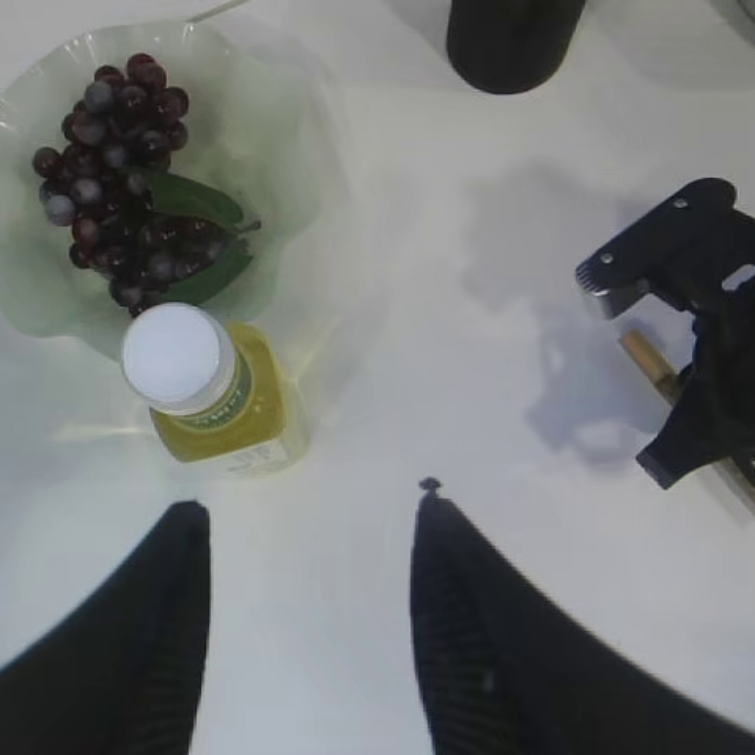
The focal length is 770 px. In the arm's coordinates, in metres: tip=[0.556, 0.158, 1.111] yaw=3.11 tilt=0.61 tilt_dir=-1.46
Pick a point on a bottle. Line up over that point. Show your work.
Bottle: at (209, 384)
Going straight down, the gripper lands at: (361, 545)
Gap right in the image ≈ -0.051 m
Gap up in the image ≈ 0.057 m
Image right, in the arm's axes = (cos(yaw), sin(yaw)) = (cos(3.11), sin(3.11)) = (-1.000, 0.032)
Image up, in the arm's axes = (-sin(yaw), cos(yaw)) = (-0.032, -1.000)
Move = gap right · image right + gap up · image up = -0.051 · (-1.000, 0.032) + 0.057 · (-0.032, -1.000) = (0.049, -0.059) m
Target = tip + move = (0.556, 0.158) + (0.049, -0.059) = (0.605, 0.099) m
Distance to move = √(0.049² + (-0.059)²) = 0.077 m
Lined up before the move (within 0.02 m)? 0.077 ≥ 0.02, so no
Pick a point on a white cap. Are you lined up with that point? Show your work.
White cap: at (178, 354)
Going straight down, the gripper lands at: (361, 545)
Gap right in the image ≈ -0.062 m
Gap up in the image ≈ 0.068 m
Image right, in the arm's axes = (cos(yaw), sin(yaw)) = (cos(3.11), sin(3.11)) = (-1.000, 0.032)
Image up, in the arm's axes = (-sin(yaw), cos(yaw)) = (-0.032, -1.000)
Move = gap right · image right + gap up · image up = -0.062 · (-1.000, 0.032) + 0.068 · (-0.032, -1.000) = (0.060, -0.070) m
Target = tip + move = (0.556, 0.158) + (0.060, -0.070) = (0.616, 0.088) m
Distance to move = √(0.060² + (-0.070)²) = 0.092 m
Lined up (within 0.02 m)? 0.092 ≥ 0.02, so no
